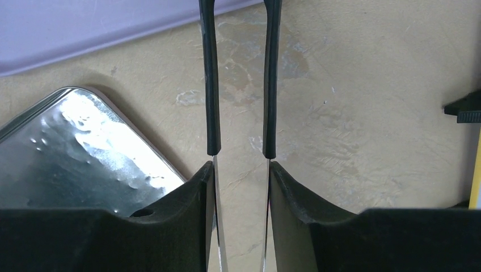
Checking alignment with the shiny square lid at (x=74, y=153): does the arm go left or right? Left
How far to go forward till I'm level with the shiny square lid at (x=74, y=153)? 4.0 cm
